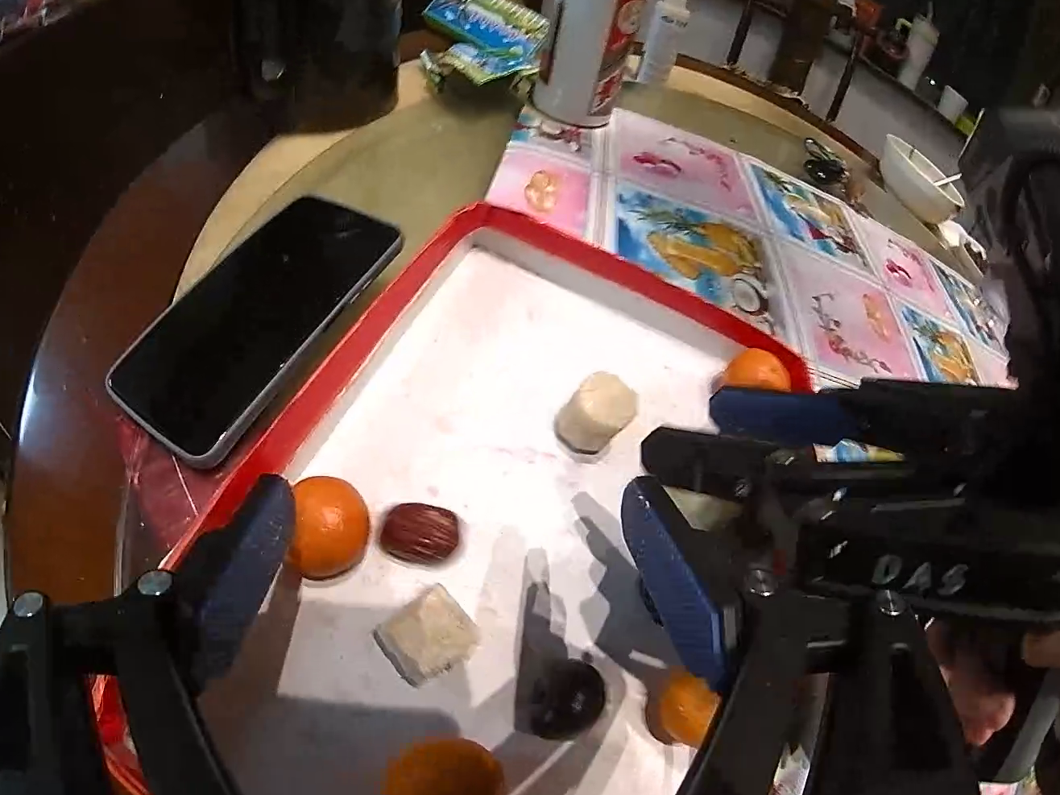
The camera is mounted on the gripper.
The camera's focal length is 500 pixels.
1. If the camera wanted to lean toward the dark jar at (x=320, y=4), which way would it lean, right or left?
Left
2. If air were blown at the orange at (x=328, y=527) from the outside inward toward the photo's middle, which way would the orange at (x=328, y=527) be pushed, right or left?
Right
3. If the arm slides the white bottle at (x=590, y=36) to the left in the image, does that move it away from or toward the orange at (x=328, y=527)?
Toward
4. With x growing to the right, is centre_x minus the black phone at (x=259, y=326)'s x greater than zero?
Yes
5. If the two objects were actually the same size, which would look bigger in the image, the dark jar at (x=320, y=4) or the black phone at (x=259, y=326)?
The black phone
